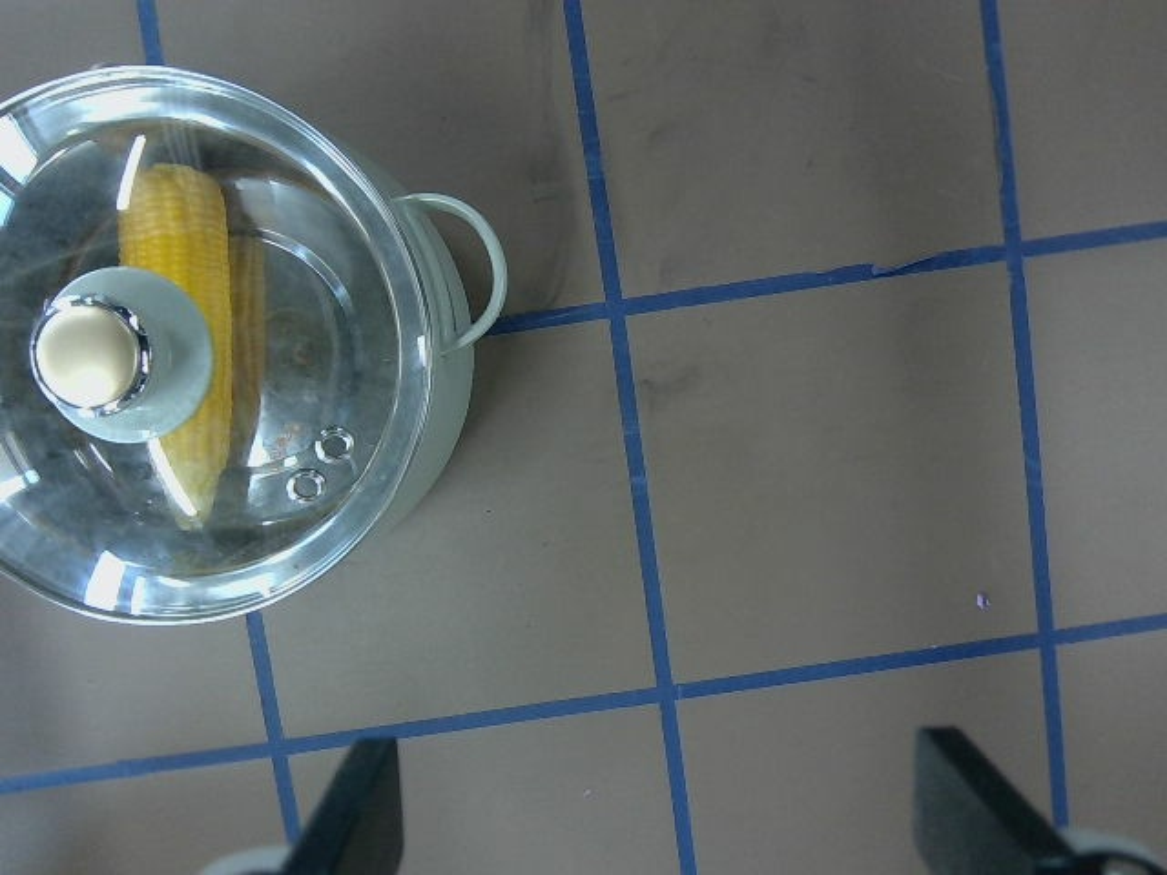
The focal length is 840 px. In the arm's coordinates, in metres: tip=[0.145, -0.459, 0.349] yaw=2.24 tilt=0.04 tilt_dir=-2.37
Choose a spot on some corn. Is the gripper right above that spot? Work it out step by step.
Corn: pixel (181, 256)
Where the gripper would land: (613, 504)
Offset right in the image ≈ -0.205 m
Offset up in the image ≈ 0.136 m
Image right, in the arm's axes = (cos(yaw), sin(yaw)) = (cos(2.24), sin(2.24)) = (-0.620, 0.784)
Image up, in the arm's axes = (-sin(yaw), cos(yaw)) = (-0.784, -0.620)
Move = offset right × image right + offset up × image up = -0.205 × (-0.620, 0.784) + 0.136 × (-0.784, -0.620) = (0.020, -0.245) m
Target = tip + move = (0.145, -0.459) + (0.020, -0.245) = (0.165, -0.704) m
Length of the move = √(0.020² + (-0.245)²) = 0.246 m
Lined up (within 0.02 m)? 0.246 ≥ 0.02, so no
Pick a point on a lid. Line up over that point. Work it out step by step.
Lid: pixel (310, 329)
Where the gripper would land: (613, 504)
Offset right in the image ≈ -0.150 m
Offset up in the image ≈ 0.102 m
Image right, in the arm's axes = (cos(yaw), sin(yaw)) = (cos(2.24), sin(2.24)) = (-0.620, 0.784)
Image up, in the arm's axes = (-sin(yaw), cos(yaw)) = (-0.784, -0.620)
Move = offset right × image right + offset up × image up = -0.150 × (-0.620, 0.784) + 0.102 × (-0.784, -0.620) = (0.013, -0.181) m
Target = tip + move = (0.145, -0.459) + (0.013, -0.181) = (0.158, -0.640) m
Length of the move = √(0.013² + (-0.181)²) = 0.181 m
Lined up already (within 0.02 m)? 0.181 ≥ 0.02, so no
